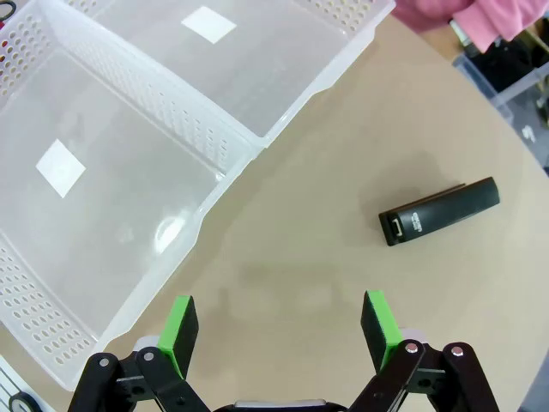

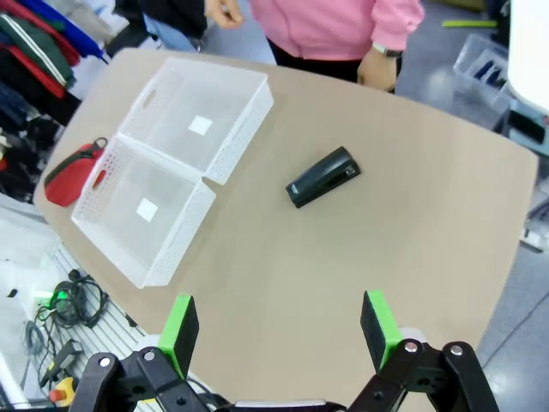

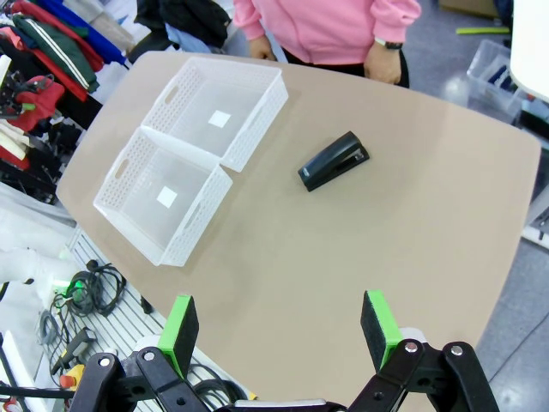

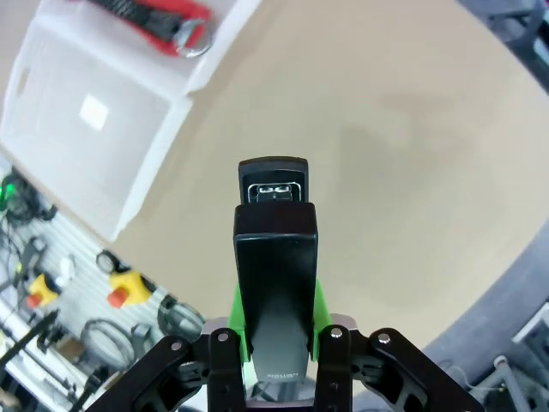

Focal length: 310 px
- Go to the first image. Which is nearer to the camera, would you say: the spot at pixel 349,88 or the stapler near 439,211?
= stapler near 439,211
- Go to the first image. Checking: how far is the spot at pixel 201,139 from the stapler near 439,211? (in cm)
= 20.8
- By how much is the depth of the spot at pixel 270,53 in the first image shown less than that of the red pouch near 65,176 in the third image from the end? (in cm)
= 36.4
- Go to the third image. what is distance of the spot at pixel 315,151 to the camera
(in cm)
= 54.9
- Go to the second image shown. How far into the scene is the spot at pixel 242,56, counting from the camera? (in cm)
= 195.7
